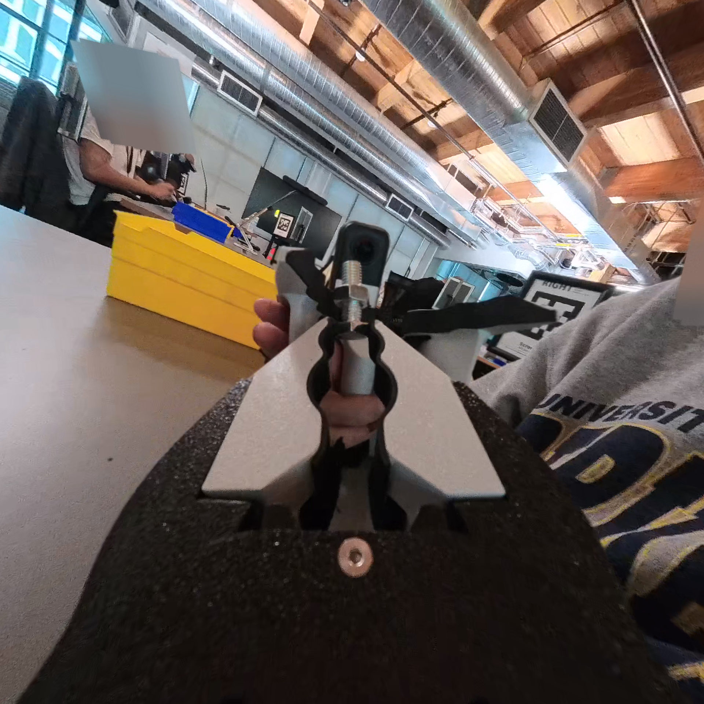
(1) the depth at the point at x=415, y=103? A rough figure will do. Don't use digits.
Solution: three thousand five hundred seventy millimetres
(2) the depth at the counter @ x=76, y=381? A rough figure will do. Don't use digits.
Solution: two hundred fifteen millimetres
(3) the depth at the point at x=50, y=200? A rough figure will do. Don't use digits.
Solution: one thousand four hundred eighty-seven millimetres
